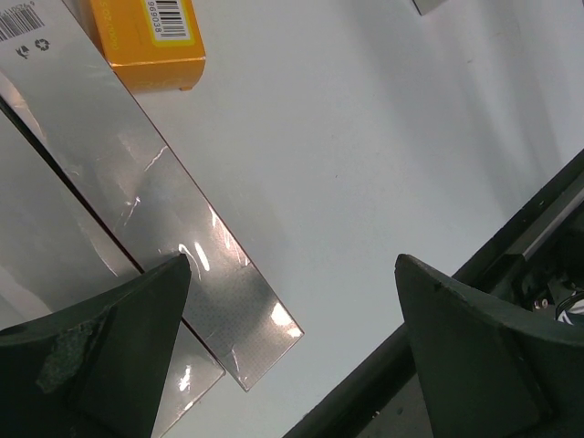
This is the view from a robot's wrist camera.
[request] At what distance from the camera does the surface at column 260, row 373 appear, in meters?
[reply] 0.170m
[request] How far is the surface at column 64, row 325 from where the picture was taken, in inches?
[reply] 3.1in
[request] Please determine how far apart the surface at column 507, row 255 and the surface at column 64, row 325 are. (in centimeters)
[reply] 40.3cm
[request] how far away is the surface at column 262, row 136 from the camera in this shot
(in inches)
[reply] 9.4in
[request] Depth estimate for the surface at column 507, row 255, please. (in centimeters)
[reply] 37.3cm
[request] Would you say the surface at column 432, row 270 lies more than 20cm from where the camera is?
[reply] No
